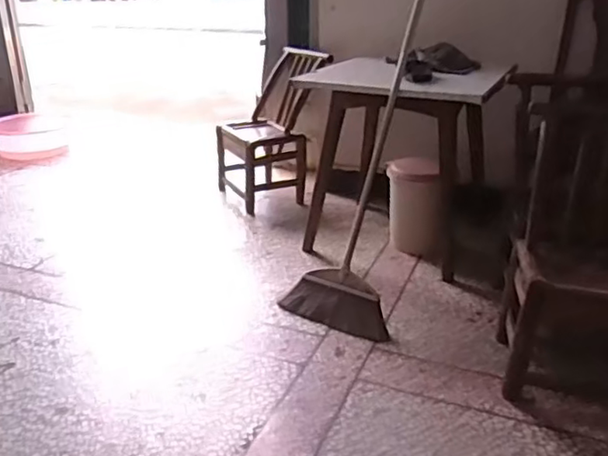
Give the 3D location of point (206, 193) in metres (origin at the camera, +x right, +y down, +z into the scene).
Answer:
(-0.465, -0.164, 2.930)

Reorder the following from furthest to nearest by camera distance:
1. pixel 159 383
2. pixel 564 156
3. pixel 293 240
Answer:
pixel 293 240 > pixel 564 156 > pixel 159 383

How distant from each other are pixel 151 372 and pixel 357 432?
56.3 centimetres

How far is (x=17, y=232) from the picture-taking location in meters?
2.477

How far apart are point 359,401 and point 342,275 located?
44.1cm

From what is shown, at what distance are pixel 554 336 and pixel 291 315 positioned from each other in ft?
2.349

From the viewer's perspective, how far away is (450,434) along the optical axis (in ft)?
4.500

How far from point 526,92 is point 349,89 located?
54.5 cm

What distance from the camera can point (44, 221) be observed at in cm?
263.9

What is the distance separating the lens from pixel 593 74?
89.45 inches

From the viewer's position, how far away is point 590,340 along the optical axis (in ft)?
4.766

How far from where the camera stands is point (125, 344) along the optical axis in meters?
1.703

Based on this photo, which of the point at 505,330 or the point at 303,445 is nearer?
the point at 303,445

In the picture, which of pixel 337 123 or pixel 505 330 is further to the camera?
pixel 337 123

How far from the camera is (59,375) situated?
1.560 metres

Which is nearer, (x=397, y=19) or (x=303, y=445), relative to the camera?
(x=303, y=445)

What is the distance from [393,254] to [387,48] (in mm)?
1022

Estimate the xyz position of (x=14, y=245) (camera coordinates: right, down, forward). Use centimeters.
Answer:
(-109.4, 6.8, 229.3)

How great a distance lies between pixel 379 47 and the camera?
8.860 ft

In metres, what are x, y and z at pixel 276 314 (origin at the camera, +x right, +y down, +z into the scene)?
(-0.083, 0.256, 1.825)

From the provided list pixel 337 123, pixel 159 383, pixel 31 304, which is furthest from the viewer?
pixel 337 123

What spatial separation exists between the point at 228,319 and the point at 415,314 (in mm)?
551

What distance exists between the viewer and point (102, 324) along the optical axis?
5.906 ft
